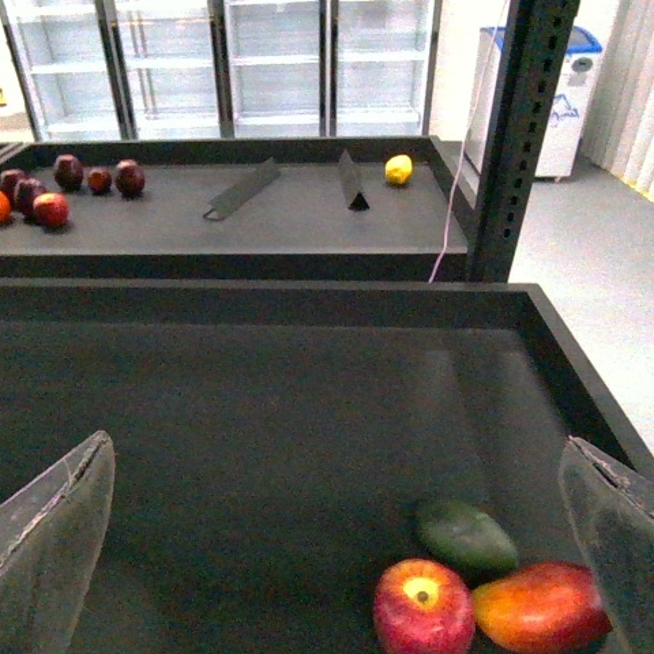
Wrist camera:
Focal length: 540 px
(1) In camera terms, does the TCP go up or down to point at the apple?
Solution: Needs to go down.
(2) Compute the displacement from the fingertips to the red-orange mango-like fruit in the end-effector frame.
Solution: Shift 191 mm right, 336 mm down and 187 mm forward.
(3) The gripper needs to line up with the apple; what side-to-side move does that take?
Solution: Roughly 93 mm right.
